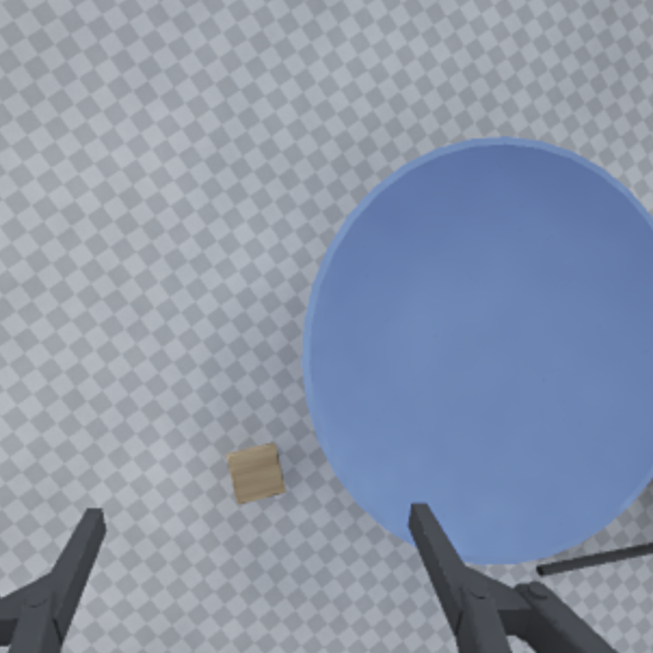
range to the bowl located at (498, 349) from gripper tips	155 millimeters
vertical error from the gripper axis to pixel (427, 11), wrist view	up: 165 millimeters
jaw tip to the block located at (256, 472) distance	58 millimeters
fingertips to pixel (427, 11) along approach axis	160 millimeters
